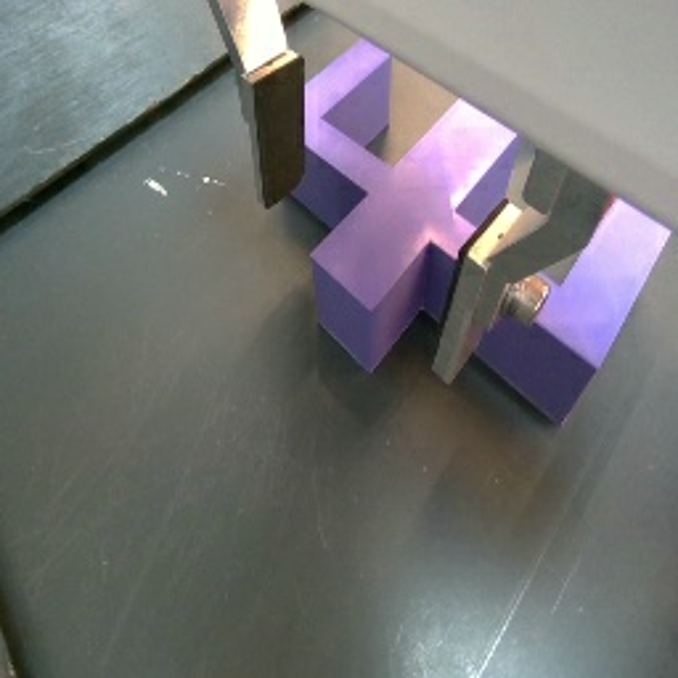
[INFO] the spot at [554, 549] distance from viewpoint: 13.2 cm
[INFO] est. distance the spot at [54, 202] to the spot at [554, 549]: 26.3 cm
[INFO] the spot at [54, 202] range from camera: 22.4 cm
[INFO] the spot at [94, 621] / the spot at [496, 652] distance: 12.5 cm
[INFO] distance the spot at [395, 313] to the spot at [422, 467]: 4.3 cm
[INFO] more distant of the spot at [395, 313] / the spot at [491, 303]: The spot at [395, 313]
